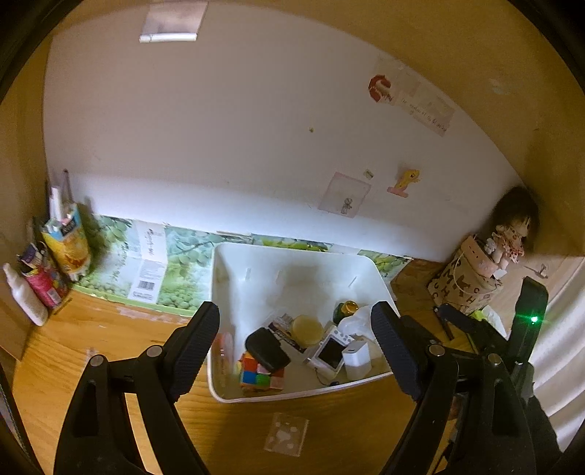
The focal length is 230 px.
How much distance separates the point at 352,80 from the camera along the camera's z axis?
0.754 feet

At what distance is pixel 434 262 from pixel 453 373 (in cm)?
58.0

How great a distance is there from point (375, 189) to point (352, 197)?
43 mm

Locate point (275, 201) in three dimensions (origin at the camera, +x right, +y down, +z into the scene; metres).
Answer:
(-0.026, -0.067, 0.346)

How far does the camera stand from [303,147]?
0.961 feet

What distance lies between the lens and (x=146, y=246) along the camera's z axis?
363 mm

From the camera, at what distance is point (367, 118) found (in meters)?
0.27

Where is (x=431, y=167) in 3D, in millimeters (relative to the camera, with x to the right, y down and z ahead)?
(251, -138, 332)

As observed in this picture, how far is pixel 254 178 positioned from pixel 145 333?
300 millimetres

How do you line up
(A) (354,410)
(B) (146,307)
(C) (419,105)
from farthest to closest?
(B) (146,307) > (A) (354,410) > (C) (419,105)

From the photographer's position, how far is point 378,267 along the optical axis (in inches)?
19.54

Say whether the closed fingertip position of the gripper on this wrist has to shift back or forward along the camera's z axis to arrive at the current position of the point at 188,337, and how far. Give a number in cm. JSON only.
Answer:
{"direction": "back", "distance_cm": 5.1}

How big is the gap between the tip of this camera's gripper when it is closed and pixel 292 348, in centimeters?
22.6

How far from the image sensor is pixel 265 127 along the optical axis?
0.27 meters

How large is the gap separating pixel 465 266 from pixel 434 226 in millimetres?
168

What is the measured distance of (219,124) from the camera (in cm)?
25.2

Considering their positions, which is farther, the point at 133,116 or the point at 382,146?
the point at 382,146

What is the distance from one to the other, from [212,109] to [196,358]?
277 mm

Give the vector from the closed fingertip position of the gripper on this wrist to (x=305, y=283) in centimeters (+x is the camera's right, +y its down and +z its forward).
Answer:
(2.6, 4.8, 33.4)

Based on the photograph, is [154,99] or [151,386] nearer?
[151,386]

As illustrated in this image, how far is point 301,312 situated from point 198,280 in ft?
0.67

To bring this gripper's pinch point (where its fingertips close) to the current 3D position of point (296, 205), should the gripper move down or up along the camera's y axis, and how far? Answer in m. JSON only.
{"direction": "up", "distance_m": 0.097}

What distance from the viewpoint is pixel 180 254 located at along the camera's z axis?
389 mm

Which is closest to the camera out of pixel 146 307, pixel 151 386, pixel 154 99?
pixel 151 386

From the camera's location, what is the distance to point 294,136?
0.915 ft

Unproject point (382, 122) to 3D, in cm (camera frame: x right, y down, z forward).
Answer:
(13.0, -17.8, 27.4)

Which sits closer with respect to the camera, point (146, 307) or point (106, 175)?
point (106, 175)
